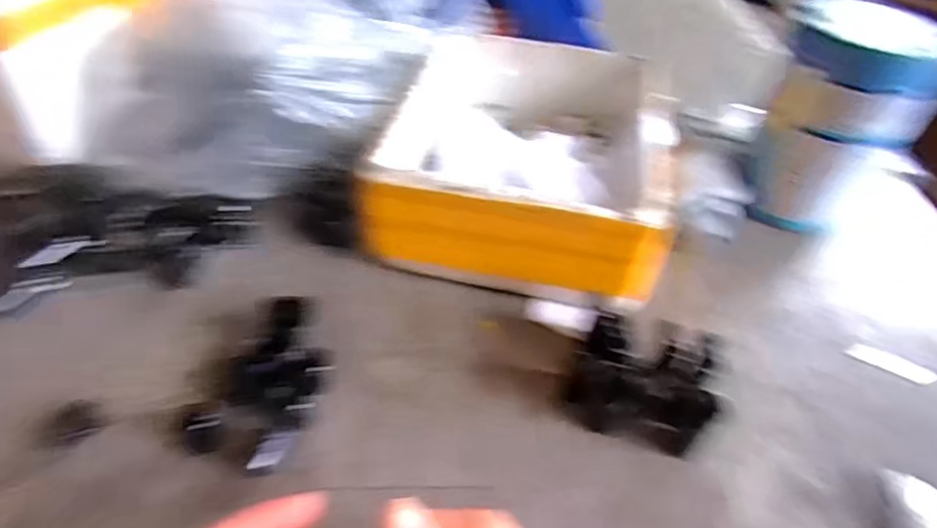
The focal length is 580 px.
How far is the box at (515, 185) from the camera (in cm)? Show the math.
Opposite edges: (353, 171), (674, 171)
Real size ≈ 30.4 cm
Size in the image = 674 - 353 = 321 px
Distance from the camera = focal length * real size / size in the image = 580 * 30.4 / 321 = 54.9 cm
